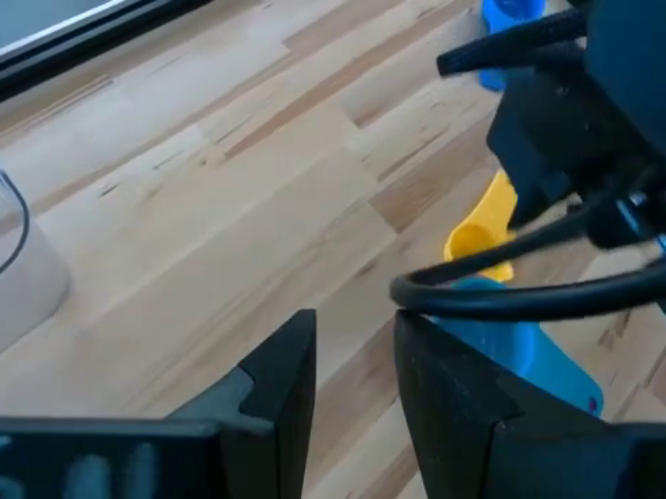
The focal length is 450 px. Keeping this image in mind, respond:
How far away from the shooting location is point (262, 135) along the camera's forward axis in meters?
0.376

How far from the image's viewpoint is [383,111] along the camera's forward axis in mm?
413

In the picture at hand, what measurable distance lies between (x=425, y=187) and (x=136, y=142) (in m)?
0.241

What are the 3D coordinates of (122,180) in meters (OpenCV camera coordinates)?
(-0.159, -0.052, 0.335)

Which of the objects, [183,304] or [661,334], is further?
[661,334]

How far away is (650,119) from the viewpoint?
0.130 metres

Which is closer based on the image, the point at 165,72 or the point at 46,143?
the point at 46,143

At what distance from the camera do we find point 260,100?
386 mm

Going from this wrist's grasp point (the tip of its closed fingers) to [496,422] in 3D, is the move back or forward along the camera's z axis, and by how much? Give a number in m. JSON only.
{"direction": "back", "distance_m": 0.050}

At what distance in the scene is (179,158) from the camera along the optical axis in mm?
351

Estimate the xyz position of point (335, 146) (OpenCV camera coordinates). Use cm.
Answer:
(0.1, -8.9, 38.8)

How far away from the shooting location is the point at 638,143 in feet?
0.561

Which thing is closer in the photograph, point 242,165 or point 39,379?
point 39,379

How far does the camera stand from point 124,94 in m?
0.359

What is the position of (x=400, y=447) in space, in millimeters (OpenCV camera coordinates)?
(47, 139, 315)

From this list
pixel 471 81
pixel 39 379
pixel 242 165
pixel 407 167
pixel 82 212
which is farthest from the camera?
pixel 471 81

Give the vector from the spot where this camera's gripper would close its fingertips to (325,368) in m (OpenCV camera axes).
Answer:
(-0.013, 0.065, 0.212)

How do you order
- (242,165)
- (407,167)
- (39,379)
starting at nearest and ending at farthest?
(39,379), (242,165), (407,167)

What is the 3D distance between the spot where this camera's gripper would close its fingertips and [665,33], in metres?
0.110

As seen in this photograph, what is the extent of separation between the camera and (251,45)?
15.91 inches

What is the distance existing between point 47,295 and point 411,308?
287 millimetres

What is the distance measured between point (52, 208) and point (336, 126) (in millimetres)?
233

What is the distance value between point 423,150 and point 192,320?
0.247 m

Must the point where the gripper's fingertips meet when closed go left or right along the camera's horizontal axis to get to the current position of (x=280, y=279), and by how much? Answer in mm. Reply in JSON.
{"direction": "left", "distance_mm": 46}

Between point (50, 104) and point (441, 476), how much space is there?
0.387 meters

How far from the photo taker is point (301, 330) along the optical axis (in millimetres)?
91

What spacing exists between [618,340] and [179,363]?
1.172 feet
